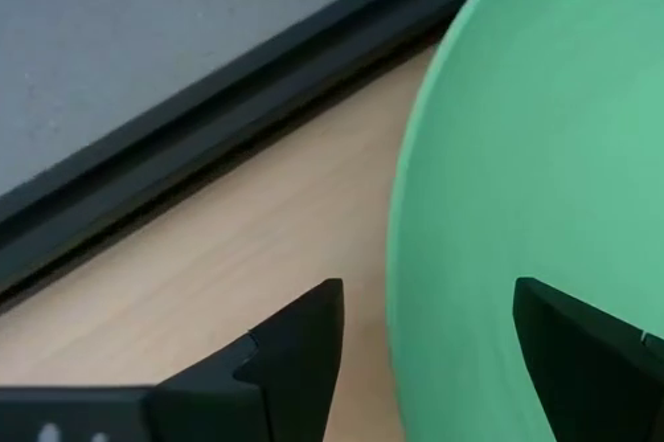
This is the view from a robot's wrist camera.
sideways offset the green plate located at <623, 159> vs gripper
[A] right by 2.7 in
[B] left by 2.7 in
A
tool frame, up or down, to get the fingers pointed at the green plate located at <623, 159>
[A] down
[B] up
B
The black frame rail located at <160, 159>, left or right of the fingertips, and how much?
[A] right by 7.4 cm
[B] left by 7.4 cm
B
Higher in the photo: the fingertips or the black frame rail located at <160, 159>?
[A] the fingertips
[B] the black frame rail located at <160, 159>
B
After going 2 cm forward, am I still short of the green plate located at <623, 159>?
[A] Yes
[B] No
A
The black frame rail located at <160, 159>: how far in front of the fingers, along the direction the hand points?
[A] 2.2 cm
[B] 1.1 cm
A
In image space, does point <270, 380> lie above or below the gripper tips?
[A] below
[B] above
A
